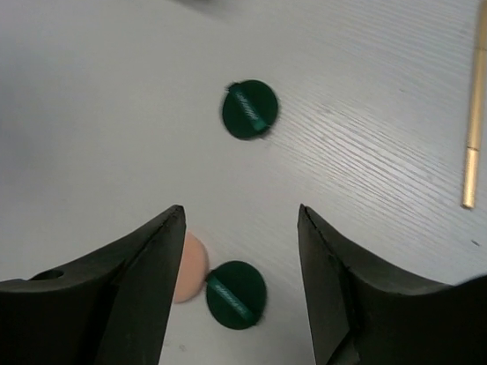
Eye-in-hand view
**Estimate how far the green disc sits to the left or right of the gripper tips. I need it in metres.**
0.010 meters to the left

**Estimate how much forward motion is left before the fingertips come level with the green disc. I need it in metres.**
About 0.017 meters

